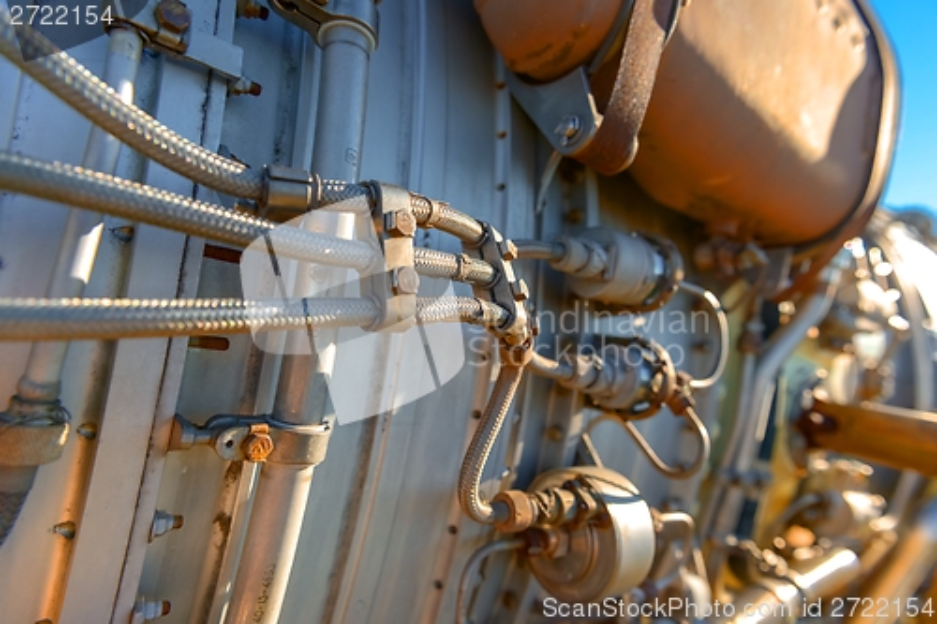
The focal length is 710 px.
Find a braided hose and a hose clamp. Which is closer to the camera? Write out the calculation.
Braided hose: at (486, 445), depth ≈ 45.8 cm
Hose clamp: at (396, 259), depth ≈ 37.8 cm
Depths: 37.8 < 45.8
Answer: hose clamp
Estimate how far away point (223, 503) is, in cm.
43.2
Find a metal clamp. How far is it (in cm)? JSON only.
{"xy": [255, 439], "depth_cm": 39.0}
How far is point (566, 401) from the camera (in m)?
0.608
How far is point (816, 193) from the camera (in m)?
0.676
